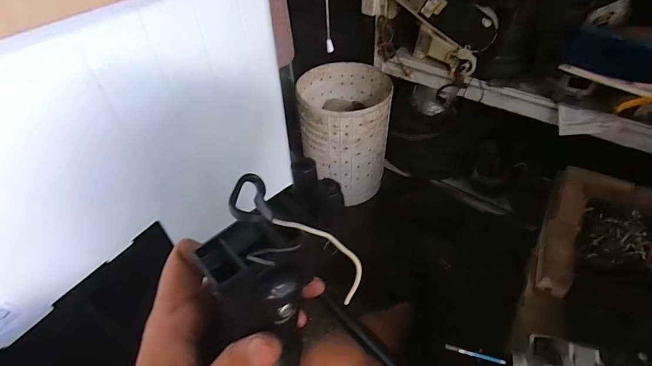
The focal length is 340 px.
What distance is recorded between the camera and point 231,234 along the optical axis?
0.168 metres

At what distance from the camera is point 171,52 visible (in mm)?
319

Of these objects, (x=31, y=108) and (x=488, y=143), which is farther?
(x=488, y=143)

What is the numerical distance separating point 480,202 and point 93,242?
958 mm

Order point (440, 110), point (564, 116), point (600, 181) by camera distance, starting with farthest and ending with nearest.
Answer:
point (440, 110), point (564, 116), point (600, 181)

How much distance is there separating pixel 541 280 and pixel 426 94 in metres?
0.581

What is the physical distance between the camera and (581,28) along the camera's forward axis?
73.5 centimetres

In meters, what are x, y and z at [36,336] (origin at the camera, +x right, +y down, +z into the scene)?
(-0.262, 0.139, 0.304)

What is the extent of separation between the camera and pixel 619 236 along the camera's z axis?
1.684 ft

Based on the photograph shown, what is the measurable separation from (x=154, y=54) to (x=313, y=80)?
0.709 meters

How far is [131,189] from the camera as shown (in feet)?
1.130

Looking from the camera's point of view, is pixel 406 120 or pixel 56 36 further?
pixel 406 120

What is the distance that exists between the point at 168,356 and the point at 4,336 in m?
0.226

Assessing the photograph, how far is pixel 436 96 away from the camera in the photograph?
894mm

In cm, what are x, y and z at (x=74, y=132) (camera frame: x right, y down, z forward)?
(-21.2, -4.3, 28.4)

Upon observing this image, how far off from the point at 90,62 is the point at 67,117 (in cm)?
5.0

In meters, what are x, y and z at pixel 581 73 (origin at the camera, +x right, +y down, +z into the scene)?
(0.455, -0.195, 0.601)

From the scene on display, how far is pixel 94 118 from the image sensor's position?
0.957 ft

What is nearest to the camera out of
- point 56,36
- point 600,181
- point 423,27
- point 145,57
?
point 56,36

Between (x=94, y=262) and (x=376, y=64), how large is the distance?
0.825m

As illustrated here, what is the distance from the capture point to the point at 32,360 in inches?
12.03

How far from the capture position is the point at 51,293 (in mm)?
308

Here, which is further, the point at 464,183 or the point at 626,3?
the point at 464,183
